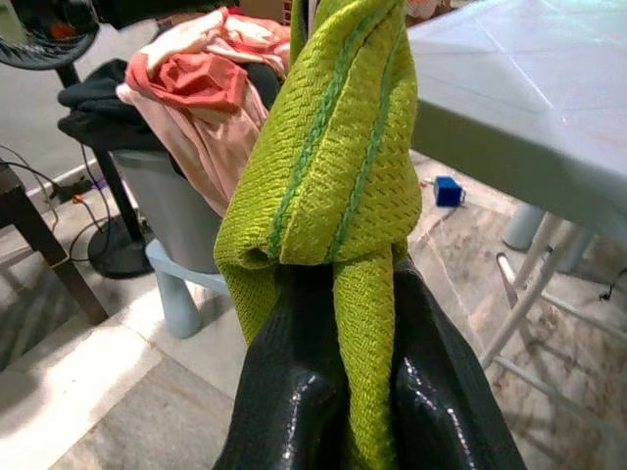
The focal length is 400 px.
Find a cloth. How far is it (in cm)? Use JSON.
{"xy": [327, 195], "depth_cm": 6.0}
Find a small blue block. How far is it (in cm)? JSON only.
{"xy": [454, 191], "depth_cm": 131.4}
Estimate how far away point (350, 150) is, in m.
0.060
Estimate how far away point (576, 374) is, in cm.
92.5
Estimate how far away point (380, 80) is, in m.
0.063
